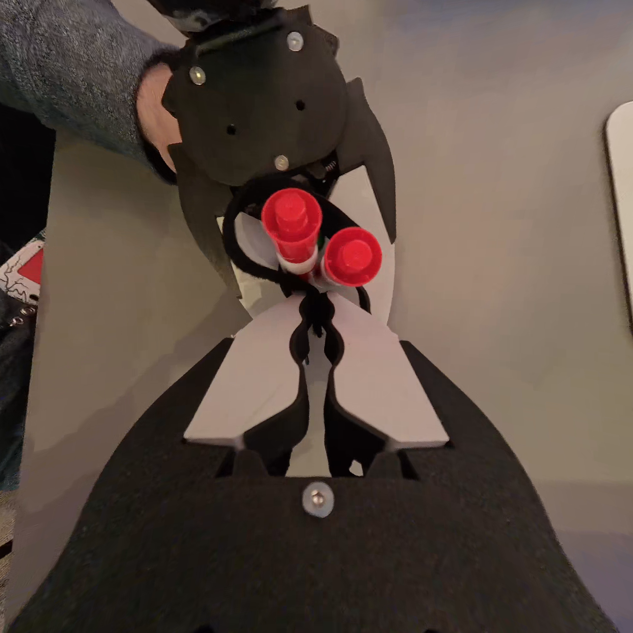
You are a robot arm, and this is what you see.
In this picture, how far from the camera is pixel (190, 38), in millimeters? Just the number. 100
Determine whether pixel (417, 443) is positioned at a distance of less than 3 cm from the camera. nope
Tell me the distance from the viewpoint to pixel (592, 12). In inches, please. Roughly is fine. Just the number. 10
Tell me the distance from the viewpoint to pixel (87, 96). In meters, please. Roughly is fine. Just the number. 0.16
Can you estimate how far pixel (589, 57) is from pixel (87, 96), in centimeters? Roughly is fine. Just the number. 41
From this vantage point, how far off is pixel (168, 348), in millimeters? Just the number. 223
